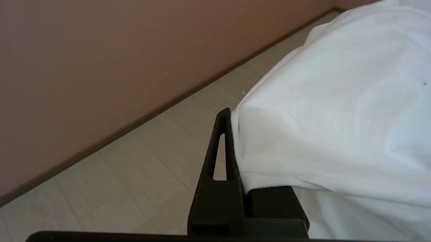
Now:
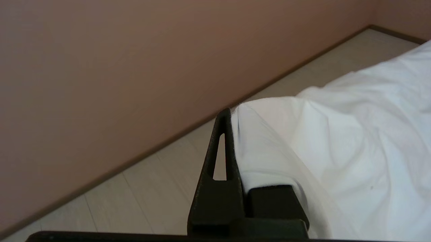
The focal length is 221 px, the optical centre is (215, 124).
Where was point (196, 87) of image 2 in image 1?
[176, 57]
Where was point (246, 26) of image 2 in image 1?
out of view
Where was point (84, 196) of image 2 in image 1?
[55, 179]
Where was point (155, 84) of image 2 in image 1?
[133, 49]
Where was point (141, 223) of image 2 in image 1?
[124, 200]
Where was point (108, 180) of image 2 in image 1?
[83, 160]
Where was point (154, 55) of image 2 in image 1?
[131, 15]
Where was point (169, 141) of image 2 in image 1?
[149, 117]
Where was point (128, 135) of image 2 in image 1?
[104, 107]
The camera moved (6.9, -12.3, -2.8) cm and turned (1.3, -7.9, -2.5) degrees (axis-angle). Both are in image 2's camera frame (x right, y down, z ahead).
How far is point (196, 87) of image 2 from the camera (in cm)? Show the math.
In image 1: (176, 57)
Lens distortion: small
With the camera's turn undone = (176, 57) rotated by (-1.3, 7.9, 2.5) degrees = (210, 62)
Parallax in y = 62 - 87 = -25 px
Pixels from centre = 62 - 124 = -62 px
Depth = (focal length * move down - pixels from centre * move ahead) / parallax = (221 * (-12.3) - (-62) * (-2.8)) / (-25) = (-2718.3 - 173.6) / (-25) = -2891.9 / (-25) = 115.7 cm
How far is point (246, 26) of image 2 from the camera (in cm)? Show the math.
In image 1: out of view, so can't triangulate
Depth by eye ~ 111.2 cm
